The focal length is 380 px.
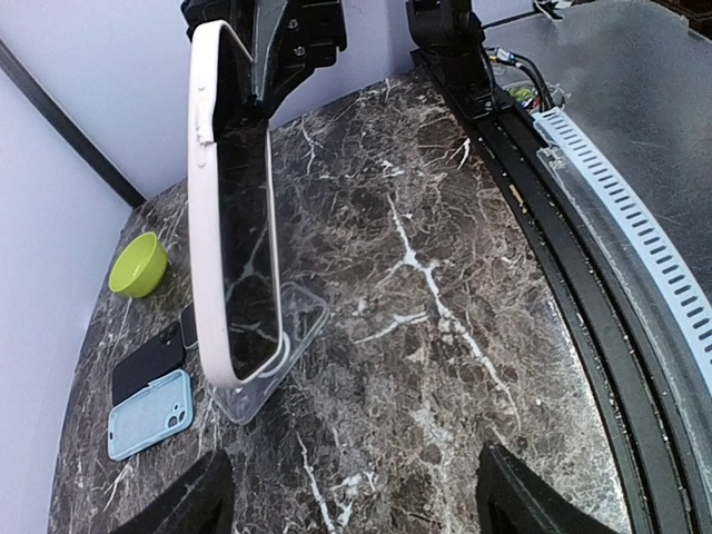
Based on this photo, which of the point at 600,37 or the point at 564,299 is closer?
the point at 564,299

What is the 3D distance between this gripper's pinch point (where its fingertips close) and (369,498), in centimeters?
20.3

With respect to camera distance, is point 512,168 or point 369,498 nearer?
point 369,498

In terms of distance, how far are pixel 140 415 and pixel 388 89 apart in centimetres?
61.4

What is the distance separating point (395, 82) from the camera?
60.2 centimetres

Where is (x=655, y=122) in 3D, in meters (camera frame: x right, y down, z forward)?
(0.362, -0.170, 0.322)

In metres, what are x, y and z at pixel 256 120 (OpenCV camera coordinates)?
(-0.044, -0.072, 0.173)

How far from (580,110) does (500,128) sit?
109 millimetres

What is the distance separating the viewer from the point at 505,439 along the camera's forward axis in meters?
0.239

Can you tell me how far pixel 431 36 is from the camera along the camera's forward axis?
417mm

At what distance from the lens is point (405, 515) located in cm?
23.6

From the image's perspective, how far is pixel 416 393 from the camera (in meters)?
0.292

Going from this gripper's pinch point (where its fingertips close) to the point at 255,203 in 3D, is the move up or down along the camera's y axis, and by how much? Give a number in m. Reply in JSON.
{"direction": "up", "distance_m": 0.082}

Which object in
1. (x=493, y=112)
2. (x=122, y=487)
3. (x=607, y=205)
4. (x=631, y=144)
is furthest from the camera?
(x=493, y=112)

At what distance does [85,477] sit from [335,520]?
0.384 m

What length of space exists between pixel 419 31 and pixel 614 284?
376mm

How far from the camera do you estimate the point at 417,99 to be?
54.1 centimetres

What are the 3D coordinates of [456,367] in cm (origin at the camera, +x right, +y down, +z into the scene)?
(8.7, 7.9, 28.9)

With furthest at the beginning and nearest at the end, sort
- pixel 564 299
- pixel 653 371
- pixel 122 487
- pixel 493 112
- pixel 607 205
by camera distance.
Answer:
pixel 493 112 → pixel 122 487 → pixel 607 205 → pixel 564 299 → pixel 653 371

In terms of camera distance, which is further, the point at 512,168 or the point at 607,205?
the point at 512,168

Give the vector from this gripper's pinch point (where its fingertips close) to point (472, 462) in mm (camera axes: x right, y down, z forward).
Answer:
(88, 86, 148)

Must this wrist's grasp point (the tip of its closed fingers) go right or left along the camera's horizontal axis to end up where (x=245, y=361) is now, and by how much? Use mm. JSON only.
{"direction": "left", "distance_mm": 41}

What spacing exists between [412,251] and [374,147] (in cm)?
20.3

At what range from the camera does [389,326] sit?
1.110 feet

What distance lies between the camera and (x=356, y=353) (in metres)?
0.337

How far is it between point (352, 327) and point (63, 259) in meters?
0.626

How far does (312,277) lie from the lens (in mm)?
415
